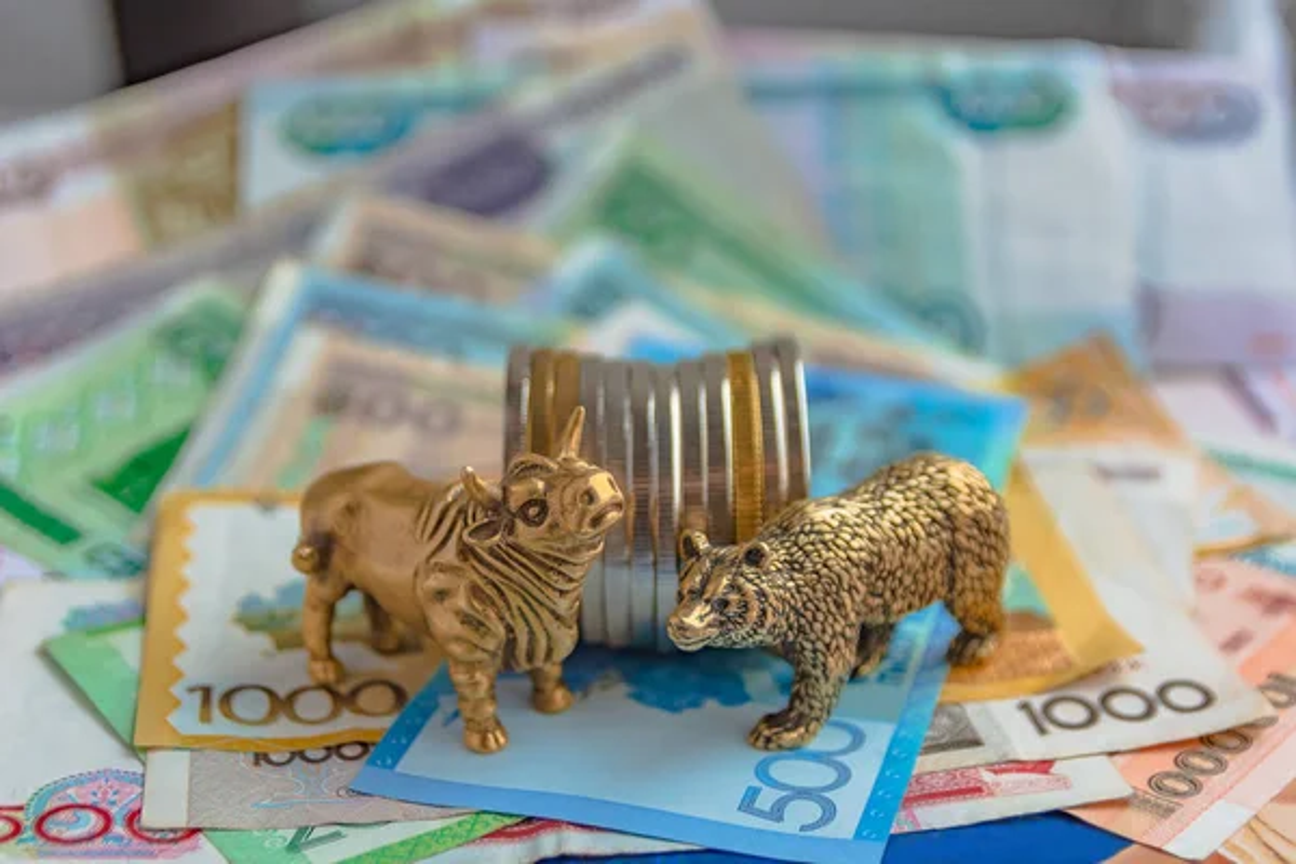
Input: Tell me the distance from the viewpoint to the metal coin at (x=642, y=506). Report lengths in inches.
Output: Looks like 8.6in.
